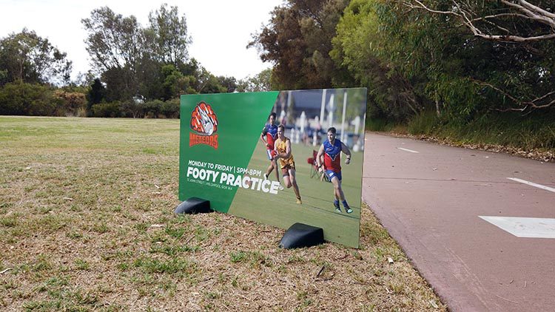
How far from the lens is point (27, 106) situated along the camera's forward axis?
104 feet

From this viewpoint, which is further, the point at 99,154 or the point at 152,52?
the point at 152,52

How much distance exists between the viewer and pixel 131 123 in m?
24.3

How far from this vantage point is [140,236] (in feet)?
9.73

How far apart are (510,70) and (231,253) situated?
11.4m

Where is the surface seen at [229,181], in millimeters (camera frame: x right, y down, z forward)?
(-454, 239, 3436)

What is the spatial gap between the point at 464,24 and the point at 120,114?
117 ft

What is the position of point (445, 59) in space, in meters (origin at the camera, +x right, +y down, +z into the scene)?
(5.31, -3.06, 11.62)

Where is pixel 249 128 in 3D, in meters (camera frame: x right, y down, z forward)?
(-0.24, -0.24, 3.19)

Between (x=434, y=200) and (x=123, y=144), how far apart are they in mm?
8737

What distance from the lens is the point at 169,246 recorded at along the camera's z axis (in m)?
2.76

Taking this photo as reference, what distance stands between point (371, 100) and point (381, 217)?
2043 cm

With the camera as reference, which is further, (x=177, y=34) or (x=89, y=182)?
(x=177, y=34)

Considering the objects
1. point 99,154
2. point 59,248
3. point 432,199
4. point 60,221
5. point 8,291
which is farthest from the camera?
point 99,154

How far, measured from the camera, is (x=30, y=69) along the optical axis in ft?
135

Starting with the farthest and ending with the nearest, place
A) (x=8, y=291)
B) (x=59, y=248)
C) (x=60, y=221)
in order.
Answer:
1. (x=60, y=221)
2. (x=59, y=248)
3. (x=8, y=291)

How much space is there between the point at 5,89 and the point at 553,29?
1503 inches

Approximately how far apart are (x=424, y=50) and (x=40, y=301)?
11714mm

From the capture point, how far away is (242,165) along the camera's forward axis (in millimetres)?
3287

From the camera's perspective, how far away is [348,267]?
243 cm

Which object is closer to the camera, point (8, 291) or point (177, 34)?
point (8, 291)

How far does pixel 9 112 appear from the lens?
103ft

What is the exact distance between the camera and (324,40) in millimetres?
27375
